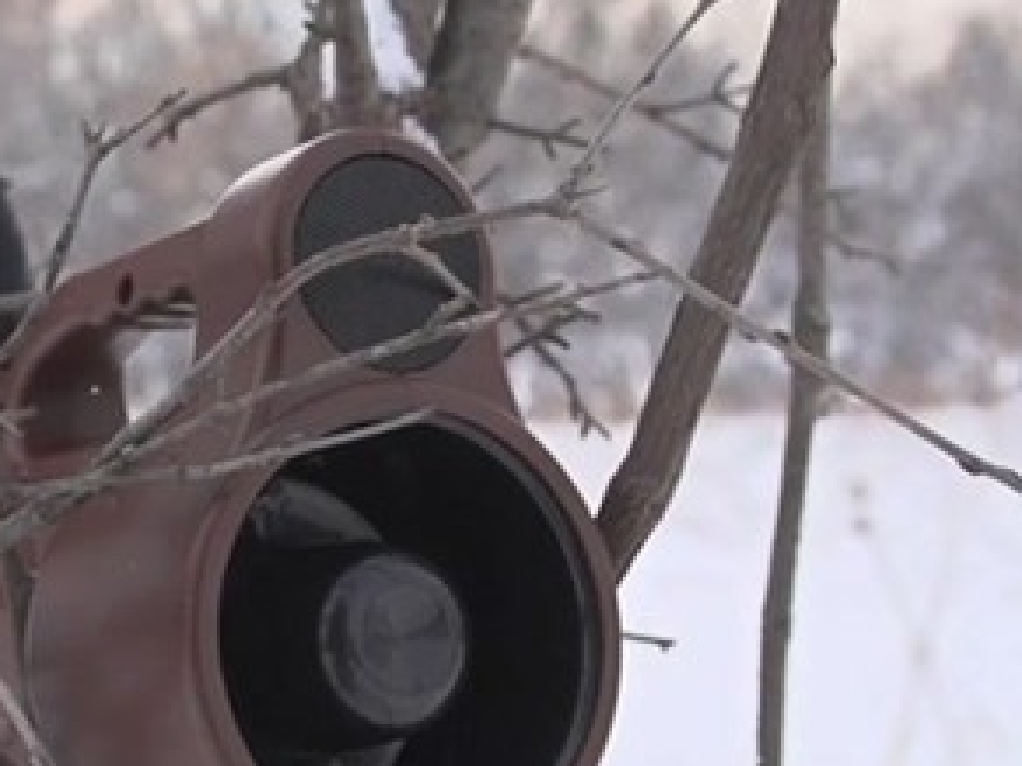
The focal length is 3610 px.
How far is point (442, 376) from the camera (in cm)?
93.6
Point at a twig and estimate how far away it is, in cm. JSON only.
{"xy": [866, 400], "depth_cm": 87.9}
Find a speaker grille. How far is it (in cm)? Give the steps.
Pixel: (383, 278)
Opposite edges: (369, 155), (400, 372)
Apparent size = sqrt((400 - 369)^2 + (372 - 155)^2) = 219 px
Real size ≈ 5.7 cm
Distance = focal length * real size / apparent size = 3610 * 5.7 / 219 = 94.0 cm
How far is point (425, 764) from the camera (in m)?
0.97
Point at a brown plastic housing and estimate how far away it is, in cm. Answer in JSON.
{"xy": [299, 487], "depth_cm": 95.3}
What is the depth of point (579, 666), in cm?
93.6
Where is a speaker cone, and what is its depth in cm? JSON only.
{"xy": [411, 641], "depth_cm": 91.9}
